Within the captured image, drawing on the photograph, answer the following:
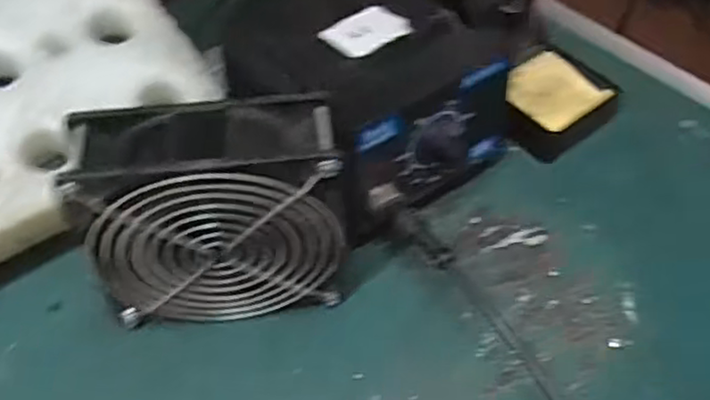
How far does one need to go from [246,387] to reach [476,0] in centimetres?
27.2

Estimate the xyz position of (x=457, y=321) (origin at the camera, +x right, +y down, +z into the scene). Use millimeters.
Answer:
(55, 66, 372)

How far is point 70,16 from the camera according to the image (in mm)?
414

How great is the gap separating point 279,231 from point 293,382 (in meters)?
0.084

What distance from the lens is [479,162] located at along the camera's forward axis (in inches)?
16.71

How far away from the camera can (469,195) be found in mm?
423

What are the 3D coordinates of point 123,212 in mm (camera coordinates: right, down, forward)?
(-98, 5, 293)

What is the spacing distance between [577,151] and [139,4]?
29.1cm

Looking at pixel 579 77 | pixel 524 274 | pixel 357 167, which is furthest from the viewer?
pixel 579 77

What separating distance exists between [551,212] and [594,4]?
0.273 meters

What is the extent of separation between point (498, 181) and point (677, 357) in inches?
5.59

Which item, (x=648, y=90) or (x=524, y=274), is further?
(x=648, y=90)

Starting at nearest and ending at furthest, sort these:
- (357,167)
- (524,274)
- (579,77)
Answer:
(357,167) → (524,274) → (579,77)

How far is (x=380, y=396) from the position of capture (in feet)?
1.135

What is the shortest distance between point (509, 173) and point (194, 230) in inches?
8.42

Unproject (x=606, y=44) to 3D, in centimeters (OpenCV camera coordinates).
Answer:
(18.6, -11.5, 51.1)

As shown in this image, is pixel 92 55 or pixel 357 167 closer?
pixel 357 167

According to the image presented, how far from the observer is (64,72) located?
397mm

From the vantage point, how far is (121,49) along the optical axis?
0.413 meters

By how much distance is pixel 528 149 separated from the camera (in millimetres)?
443

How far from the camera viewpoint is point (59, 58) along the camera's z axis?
0.401 m

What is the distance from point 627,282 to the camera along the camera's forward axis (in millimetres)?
389
